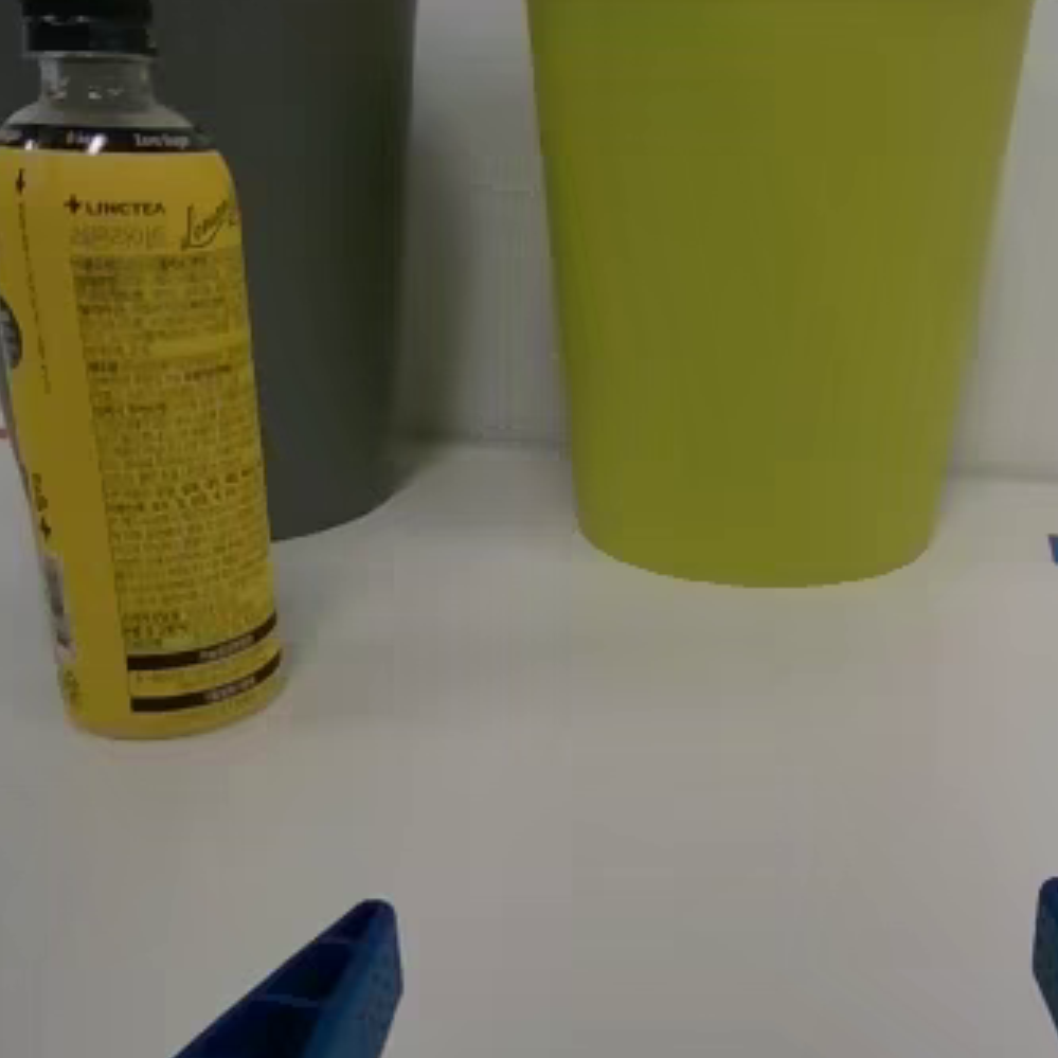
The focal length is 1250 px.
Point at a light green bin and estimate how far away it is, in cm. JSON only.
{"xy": [770, 233], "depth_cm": 43.1}
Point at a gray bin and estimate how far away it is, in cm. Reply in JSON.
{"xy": [309, 87], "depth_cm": 45.6}
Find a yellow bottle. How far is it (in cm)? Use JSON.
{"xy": [112, 255], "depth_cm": 30.9}
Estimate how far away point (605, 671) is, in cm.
41.6
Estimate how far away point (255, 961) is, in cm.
27.3
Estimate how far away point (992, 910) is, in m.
0.30
